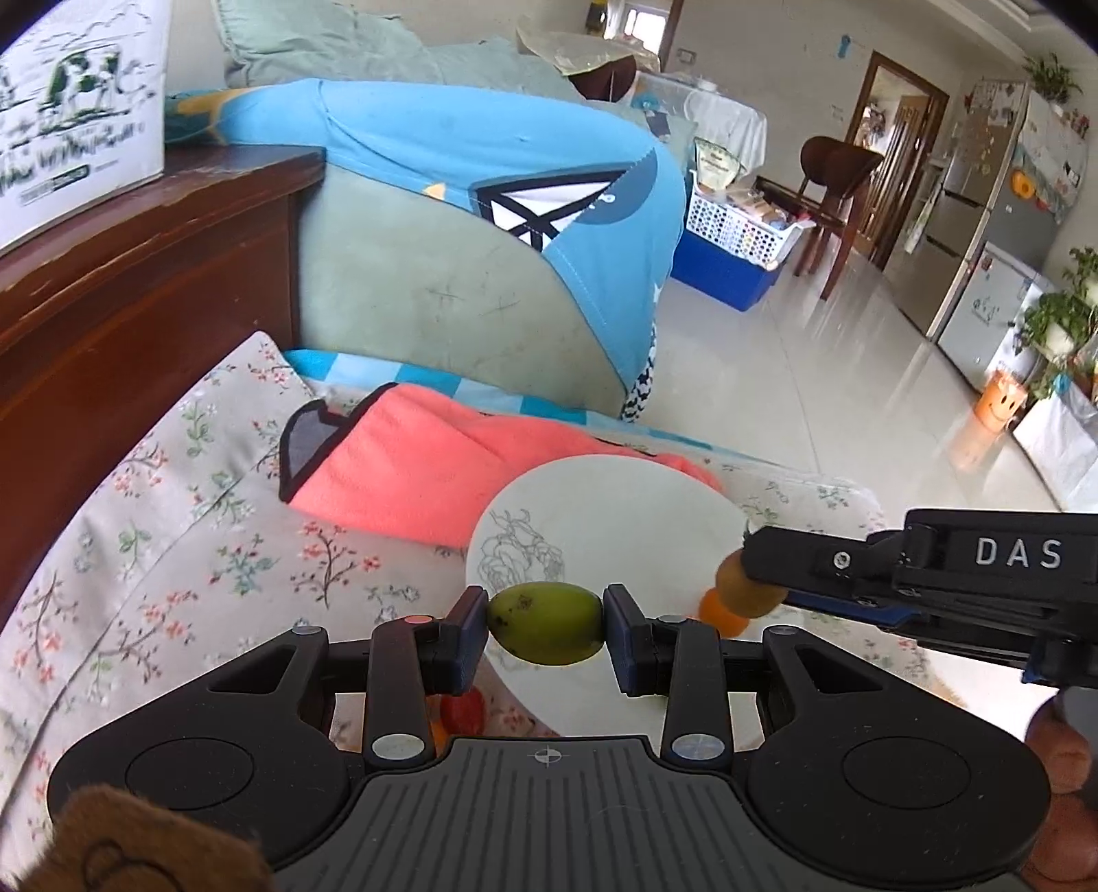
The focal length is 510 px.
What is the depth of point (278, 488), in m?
0.300
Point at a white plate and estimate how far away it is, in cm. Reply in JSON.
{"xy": [592, 521], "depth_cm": 31.5}
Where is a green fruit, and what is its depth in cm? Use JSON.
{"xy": [550, 624], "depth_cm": 12.6}
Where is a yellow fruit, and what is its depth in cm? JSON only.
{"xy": [749, 599], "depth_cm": 15.8}
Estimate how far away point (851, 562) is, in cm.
12.0
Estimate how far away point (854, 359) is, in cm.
166.2
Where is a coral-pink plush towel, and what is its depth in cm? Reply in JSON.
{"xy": [413, 466], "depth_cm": 30.1}
